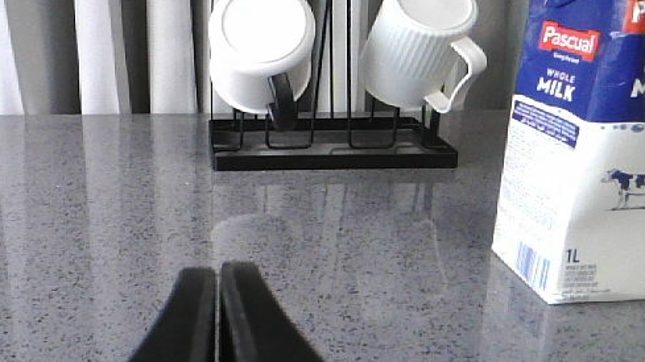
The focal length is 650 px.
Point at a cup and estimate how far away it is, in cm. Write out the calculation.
Position in the image: (416, 44)
Edges: (375, 22), (484, 68)
Apparent span = sqrt((484 - 375)^2 + (68 - 22)^2) = 118 px
True span ≈ 9.6 cm
Distance = focal length * true span / apparent span = 650 * 9.6 / 118 = 52.9 cm
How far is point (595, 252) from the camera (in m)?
0.358
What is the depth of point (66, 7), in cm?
76.0
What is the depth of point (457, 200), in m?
0.512
